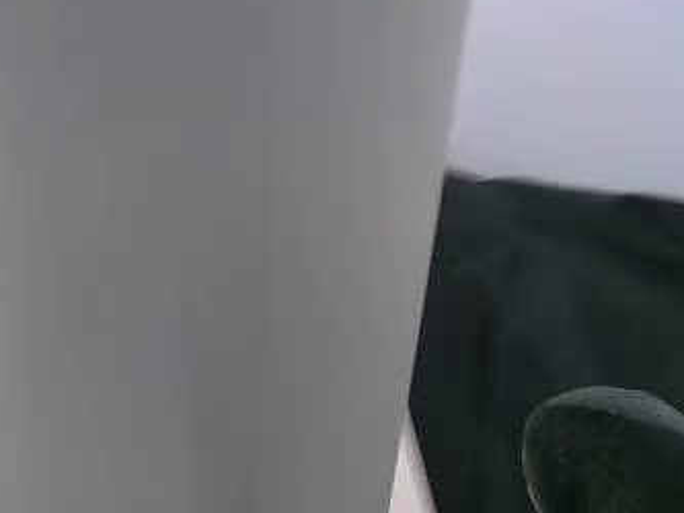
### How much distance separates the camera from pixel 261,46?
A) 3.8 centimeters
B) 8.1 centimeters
A) 3.8 centimeters

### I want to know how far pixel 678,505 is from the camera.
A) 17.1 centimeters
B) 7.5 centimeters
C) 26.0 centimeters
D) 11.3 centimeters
B) 7.5 centimeters

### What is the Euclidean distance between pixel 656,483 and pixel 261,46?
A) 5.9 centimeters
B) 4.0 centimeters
A) 5.9 centimeters

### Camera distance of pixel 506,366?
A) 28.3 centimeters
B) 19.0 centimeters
A) 28.3 centimeters

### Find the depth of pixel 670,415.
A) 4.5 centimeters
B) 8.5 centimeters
B) 8.5 centimeters

